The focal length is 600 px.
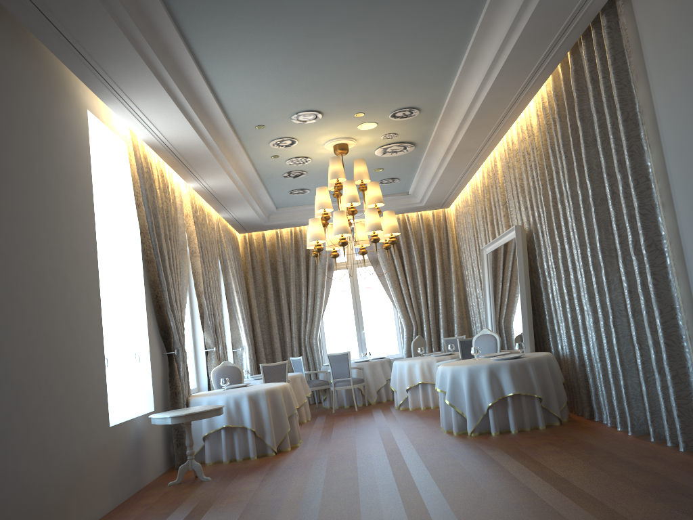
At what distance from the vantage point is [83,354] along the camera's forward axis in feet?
18.1

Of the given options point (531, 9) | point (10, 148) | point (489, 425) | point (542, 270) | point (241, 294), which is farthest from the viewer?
point (241, 294)

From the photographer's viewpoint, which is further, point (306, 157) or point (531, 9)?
point (306, 157)

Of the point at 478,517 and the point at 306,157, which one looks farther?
the point at 306,157

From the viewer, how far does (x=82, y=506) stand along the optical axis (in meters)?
5.15

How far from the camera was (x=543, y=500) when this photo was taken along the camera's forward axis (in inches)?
171

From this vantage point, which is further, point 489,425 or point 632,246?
point 489,425

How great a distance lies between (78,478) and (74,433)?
1.24ft

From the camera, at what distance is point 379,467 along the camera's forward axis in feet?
20.0

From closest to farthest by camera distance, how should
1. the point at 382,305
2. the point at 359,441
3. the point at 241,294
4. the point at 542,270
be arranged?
1. the point at 359,441
2. the point at 542,270
3. the point at 241,294
4. the point at 382,305

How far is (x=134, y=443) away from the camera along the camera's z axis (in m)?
6.50

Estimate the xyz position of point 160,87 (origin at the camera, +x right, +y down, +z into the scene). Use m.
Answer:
(-1.88, -1.74, 6.06)

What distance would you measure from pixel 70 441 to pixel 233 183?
5490 mm

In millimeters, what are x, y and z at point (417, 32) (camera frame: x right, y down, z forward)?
(729, -2325, 6127)

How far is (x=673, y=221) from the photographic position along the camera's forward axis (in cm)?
523

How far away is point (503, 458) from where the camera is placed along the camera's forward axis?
580 cm

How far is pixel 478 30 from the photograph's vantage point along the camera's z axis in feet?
20.2

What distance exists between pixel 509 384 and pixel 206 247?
573cm

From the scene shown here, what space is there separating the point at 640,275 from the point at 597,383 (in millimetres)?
1857

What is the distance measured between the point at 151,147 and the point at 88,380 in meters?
3.34

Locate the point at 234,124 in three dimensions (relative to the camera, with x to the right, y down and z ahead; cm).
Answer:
(-149, -180, 797)

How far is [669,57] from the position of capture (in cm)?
499

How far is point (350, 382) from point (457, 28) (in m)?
7.02
